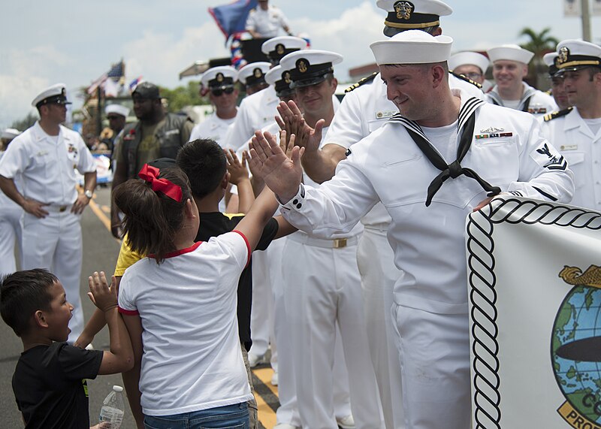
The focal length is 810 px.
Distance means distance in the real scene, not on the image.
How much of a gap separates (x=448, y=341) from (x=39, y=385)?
163 centimetres

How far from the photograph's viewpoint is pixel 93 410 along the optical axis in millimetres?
5840

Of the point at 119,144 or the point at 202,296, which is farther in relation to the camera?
the point at 119,144

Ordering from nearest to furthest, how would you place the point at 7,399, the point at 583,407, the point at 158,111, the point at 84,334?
the point at 583,407
the point at 84,334
the point at 7,399
the point at 158,111

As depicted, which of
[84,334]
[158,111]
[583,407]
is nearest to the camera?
[583,407]

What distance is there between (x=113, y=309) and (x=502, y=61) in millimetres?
5700

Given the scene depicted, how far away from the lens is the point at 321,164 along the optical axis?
152 inches

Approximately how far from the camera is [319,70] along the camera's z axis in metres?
5.18

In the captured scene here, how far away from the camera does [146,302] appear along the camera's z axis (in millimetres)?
3070

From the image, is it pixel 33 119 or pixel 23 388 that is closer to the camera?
pixel 23 388

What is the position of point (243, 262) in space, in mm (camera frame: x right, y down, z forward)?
(-228, 193, 3250)

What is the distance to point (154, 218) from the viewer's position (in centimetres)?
299

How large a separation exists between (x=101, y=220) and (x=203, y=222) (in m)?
14.6

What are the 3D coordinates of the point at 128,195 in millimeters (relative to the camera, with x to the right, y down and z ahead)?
(-640, -70, 3000)

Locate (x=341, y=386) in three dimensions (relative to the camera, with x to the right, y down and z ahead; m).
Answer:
(0.28, 1.16, 5.47)

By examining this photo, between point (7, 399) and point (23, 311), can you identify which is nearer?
point (23, 311)

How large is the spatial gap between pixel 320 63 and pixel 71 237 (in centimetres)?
379

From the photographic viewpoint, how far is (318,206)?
3.26 meters

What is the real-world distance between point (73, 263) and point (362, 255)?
4.28 metres

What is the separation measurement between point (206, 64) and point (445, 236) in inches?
531

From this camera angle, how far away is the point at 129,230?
305cm

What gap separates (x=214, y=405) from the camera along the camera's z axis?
3.03 meters

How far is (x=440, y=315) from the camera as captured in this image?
3271mm
